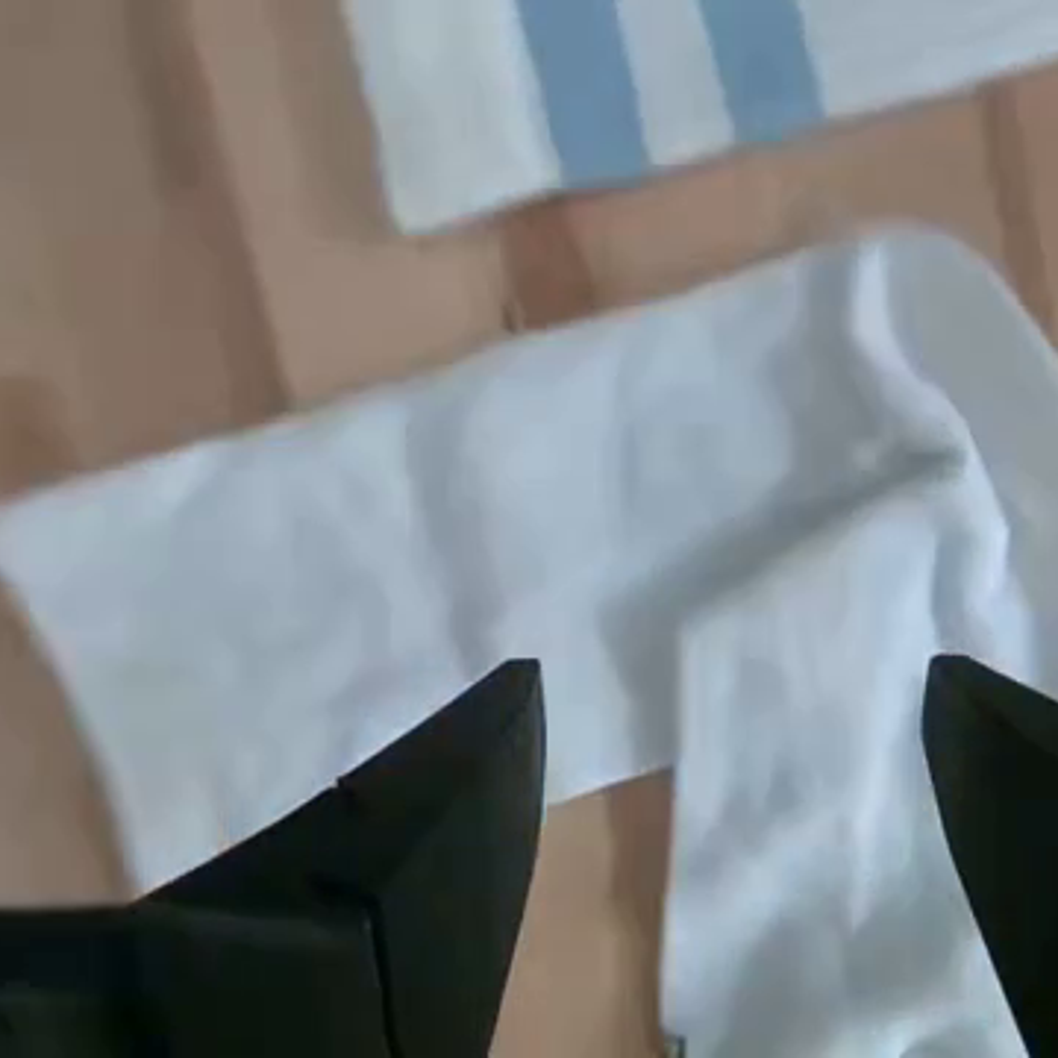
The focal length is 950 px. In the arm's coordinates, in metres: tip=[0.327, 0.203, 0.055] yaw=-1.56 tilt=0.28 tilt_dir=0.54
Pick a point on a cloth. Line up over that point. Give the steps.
Cloth: at (753, 489)
Going straight down, the gripper lands at: (762, 599)
Offset right in the picture: about -0.002 m
Offset up in the picture: about 0.020 m
Picture right, in the arm's axes = (cos(yaw), sin(yaw)) = (cos(-1.56), sin(-1.56)) = (0.011, -1.000)
Picture up, in the arm's axes = (-sin(yaw), cos(yaw)) = (1.000, 0.011)
Move = offset right * picture right + offset up * picture up = -0.002 * (0.011, -1.000) + 0.020 * (1.000, 0.011) = (0.020, 0.002) m
New position = tip + move = (0.327, 0.203) + (0.020, 0.002) = (0.347, 0.205) m
Length of the move = sqrt(0.020^2 + 0.002^2) = 0.02010 m
Lined up before the move (within 0.02 m)? 0.02010 >= 0.02, so no
